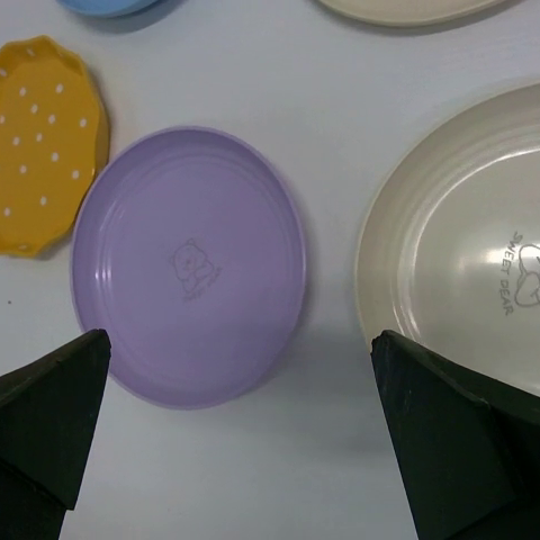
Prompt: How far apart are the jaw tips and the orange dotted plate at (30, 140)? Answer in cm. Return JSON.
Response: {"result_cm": 35.3}

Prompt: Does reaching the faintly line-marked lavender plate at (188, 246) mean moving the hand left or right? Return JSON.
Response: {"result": "left"}

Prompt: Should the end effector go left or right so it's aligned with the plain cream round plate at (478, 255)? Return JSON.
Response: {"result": "right"}

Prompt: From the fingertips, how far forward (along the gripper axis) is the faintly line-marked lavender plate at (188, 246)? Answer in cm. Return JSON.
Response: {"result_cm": 15.1}

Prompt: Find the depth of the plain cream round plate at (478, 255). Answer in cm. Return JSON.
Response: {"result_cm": 24.6}

